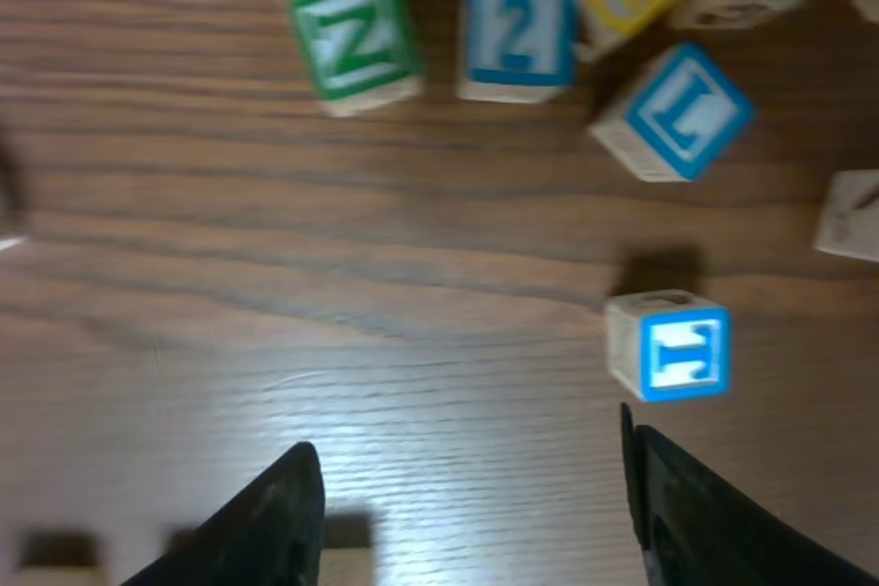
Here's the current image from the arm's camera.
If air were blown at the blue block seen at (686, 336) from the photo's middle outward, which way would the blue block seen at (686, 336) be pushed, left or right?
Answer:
Right.
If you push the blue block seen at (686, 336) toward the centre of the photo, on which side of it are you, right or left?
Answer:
Right.
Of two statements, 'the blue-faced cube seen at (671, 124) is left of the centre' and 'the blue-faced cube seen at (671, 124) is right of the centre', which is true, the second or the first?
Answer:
The second.
